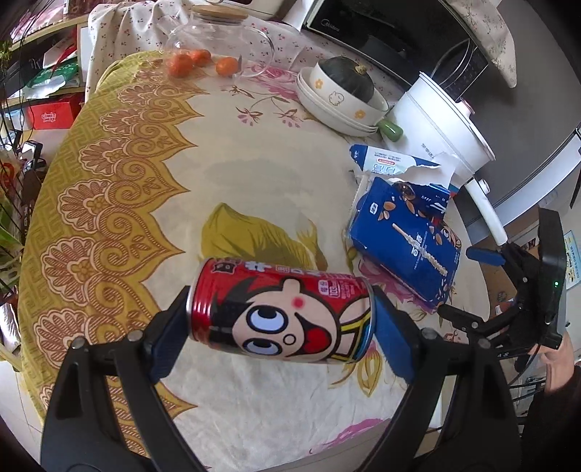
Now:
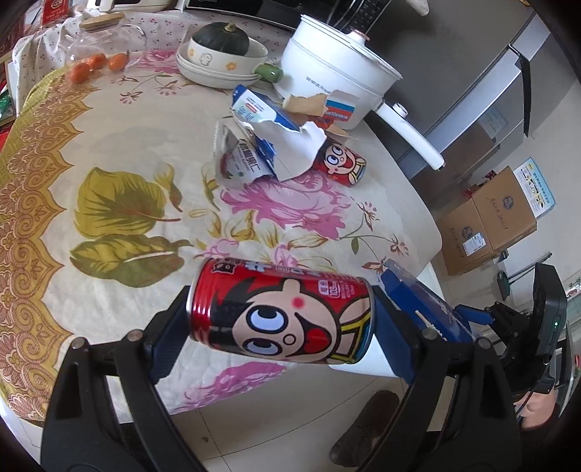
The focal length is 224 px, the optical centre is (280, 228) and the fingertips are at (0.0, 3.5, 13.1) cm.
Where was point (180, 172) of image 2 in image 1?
[322, 233]
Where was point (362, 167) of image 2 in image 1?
[459, 248]
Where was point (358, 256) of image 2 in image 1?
[442, 328]
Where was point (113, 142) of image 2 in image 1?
[237, 172]
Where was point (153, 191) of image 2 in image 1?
[299, 252]
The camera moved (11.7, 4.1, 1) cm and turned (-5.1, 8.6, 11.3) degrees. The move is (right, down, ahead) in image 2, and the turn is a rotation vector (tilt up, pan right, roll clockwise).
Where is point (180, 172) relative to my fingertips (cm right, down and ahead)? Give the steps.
Same point in image 1: (322, 233)
Lens distortion: too large to triangulate
Estimated depth ≈ 22.3 cm
Right of the camera ≈ -11.0 cm
Down from the camera ≈ -6.2 cm
From the fingertips = (right, down, depth) − fingertips = (-11.0, -6.2, 22.3) − (0.0, 3.5, 13.1) = (-11.0, -9.7, 9.2) cm
Would the fingertips close on that exact spot? no
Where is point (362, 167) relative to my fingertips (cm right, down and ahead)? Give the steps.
Same point in image 1: (459, 248)
Lens distortion: too large to triangulate
Estimated depth ≈ 29.4 cm
Right of the camera ≈ 11.6 cm
Down from the camera ≈ -8.7 cm
From the fingertips = (right, down, depth) − fingertips = (11.6, -8.7, 29.4) − (0.0, 3.5, 13.1) = (11.6, -12.2, 16.3) cm
Would the fingertips close on that exact spot? no
